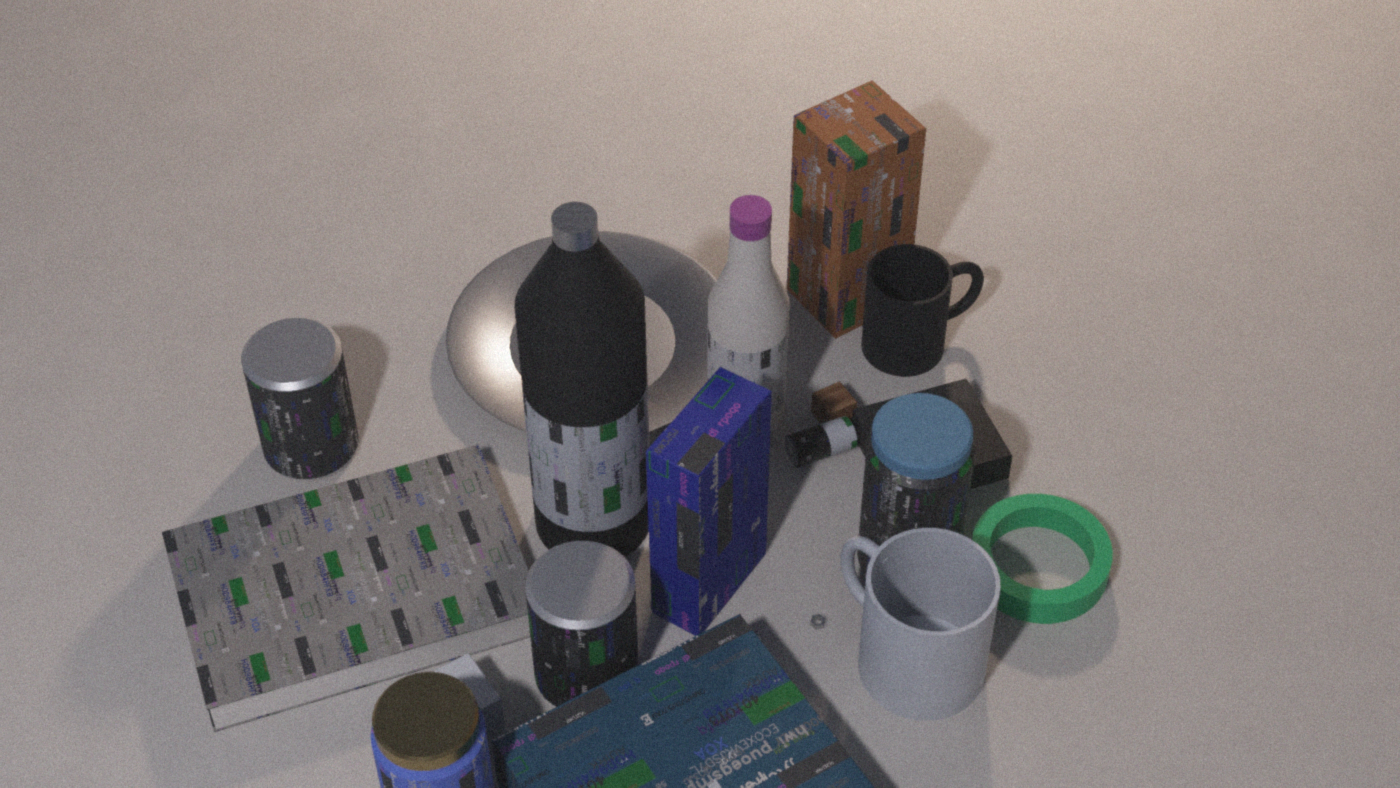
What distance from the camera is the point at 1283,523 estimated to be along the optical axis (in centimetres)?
157.7

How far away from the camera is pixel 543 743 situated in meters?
1.383

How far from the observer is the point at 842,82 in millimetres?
1922

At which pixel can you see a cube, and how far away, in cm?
[832, 403], 162.5 cm

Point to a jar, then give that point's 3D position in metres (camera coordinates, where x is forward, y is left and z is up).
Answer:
(916, 469), at (1.424, -0.147, -0.051)

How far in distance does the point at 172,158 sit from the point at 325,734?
63.2 centimetres

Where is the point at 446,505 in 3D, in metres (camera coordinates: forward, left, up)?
(1.553, 0.188, -0.083)

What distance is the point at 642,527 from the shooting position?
155.4cm

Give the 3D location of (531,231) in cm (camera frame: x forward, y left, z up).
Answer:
(179.1, 14.4, 13.9)

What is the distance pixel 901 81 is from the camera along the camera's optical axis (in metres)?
1.922

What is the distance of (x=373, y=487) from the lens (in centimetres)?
156.5

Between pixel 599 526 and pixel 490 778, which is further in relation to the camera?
pixel 599 526

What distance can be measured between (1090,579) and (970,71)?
60.2 centimetres

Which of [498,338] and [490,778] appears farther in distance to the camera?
[498,338]

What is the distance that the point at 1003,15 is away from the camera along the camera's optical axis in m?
1.987

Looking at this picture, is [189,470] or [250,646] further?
[189,470]

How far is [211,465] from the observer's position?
161.7 cm

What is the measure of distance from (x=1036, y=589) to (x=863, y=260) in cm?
30.9

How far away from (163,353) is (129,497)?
150 millimetres
